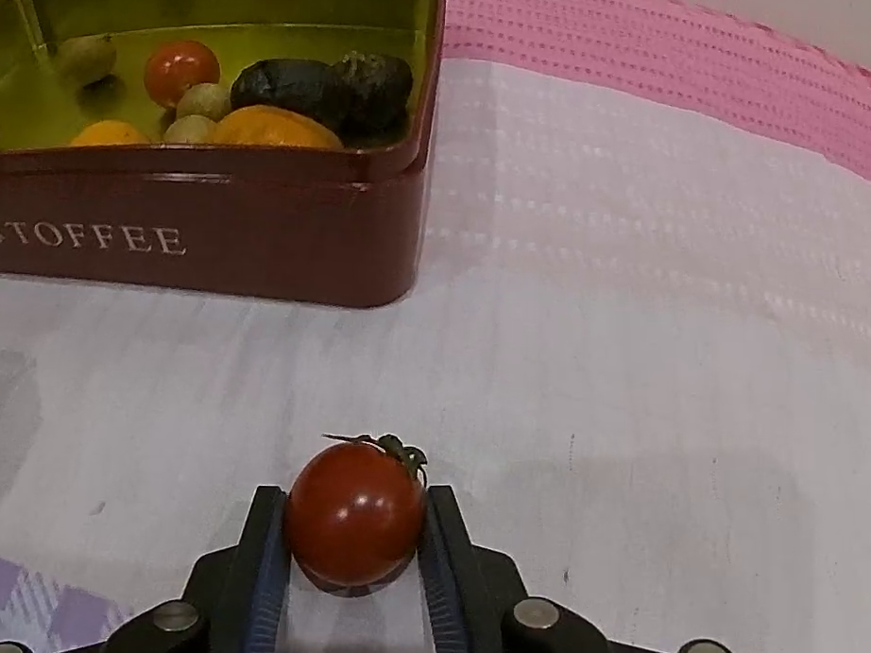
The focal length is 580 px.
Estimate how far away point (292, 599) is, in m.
0.115
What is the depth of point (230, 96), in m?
0.179
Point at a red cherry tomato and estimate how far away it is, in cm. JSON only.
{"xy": [352, 515], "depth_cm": 10.1}
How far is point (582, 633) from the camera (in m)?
0.070
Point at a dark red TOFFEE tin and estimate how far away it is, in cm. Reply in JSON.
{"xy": [260, 264], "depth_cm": 14.7}
